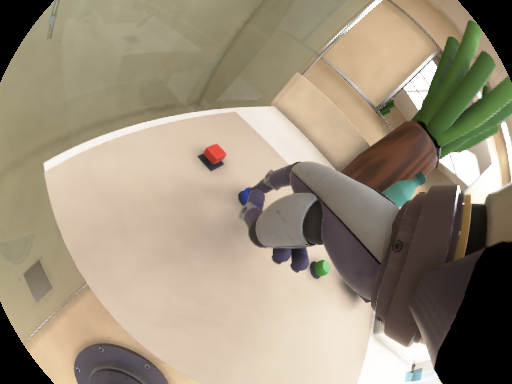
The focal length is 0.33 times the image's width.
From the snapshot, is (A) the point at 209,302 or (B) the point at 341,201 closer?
(B) the point at 341,201

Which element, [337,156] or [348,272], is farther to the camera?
[337,156]

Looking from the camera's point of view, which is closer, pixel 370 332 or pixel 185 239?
pixel 185 239

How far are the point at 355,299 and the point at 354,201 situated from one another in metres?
0.339

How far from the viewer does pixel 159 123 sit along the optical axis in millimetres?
224

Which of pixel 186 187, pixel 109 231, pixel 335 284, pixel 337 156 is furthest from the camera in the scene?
pixel 337 156

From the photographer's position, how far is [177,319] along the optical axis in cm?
10.8

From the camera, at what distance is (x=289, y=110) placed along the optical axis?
588mm

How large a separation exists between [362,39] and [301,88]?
3.782 feet

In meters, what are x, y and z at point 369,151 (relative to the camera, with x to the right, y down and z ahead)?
(0.354, -0.126, 0.430)

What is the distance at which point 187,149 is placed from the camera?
8.90 inches

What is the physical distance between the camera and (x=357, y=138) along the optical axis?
511 mm

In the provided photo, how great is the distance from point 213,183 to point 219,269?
0.113 metres

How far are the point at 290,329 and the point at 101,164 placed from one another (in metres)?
0.303

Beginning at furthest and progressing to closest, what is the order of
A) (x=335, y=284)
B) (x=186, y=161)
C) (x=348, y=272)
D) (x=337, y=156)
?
(x=337, y=156)
(x=335, y=284)
(x=186, y=161)
(x=348, y=272)

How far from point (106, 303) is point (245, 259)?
158 millimetres

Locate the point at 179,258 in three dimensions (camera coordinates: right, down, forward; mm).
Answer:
(-75, 65, 144)

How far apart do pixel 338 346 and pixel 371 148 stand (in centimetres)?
52.4

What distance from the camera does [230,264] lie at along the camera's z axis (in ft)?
0.565

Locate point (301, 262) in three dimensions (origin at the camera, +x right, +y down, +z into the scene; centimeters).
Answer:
(3.6, 5.6, 12.2)

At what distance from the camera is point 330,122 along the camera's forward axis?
1.757 ft

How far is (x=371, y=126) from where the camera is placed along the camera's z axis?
3.645 ft

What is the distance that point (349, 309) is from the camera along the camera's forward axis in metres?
0.232
